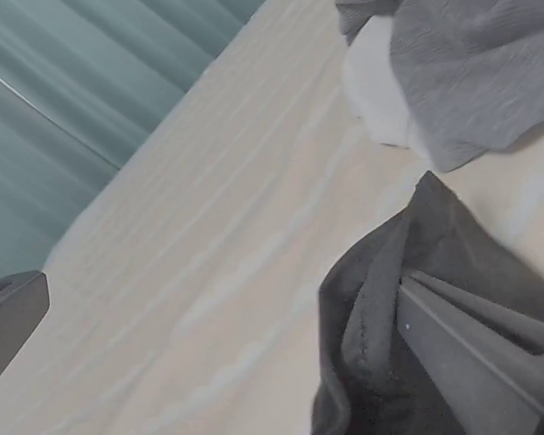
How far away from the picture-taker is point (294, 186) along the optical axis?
0.332m

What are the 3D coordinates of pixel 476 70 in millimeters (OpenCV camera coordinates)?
(119, -74, 182)

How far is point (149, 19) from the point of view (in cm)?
109.1

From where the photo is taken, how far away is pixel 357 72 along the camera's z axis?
268 millimetres

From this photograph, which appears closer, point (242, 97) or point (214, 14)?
point (242, 97)

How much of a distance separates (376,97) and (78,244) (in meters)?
0.887

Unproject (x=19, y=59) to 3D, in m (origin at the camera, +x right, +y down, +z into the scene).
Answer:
(-0.940, -0.537, 1.025)

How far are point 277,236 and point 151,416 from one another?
0.612ft

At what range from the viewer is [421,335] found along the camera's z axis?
8.7 centimetres

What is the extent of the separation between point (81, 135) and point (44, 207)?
1.341ft

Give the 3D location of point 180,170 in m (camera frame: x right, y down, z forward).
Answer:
(-0.160, -0.079, 0.614)

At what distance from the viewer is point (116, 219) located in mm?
749

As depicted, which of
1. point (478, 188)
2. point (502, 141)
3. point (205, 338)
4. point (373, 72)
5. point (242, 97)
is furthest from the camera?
point (242, 97)

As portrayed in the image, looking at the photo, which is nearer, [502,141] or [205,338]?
[502,141]

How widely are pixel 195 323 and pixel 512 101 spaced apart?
0.956 feet

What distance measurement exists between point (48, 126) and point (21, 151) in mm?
179

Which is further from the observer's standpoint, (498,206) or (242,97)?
(242,97)

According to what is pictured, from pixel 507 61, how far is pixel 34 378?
0.758 metres

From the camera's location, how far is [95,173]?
1.365 m

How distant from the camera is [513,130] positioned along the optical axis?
16.8cm

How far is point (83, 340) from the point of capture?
494mm

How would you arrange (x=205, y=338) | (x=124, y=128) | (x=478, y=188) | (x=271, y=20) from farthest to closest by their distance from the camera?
1. (x=124, y=128)
2. (x=271, y=20)
3. (x=205, y=338)
4. (x=478, y=188)

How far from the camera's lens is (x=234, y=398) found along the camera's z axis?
0.246 meters
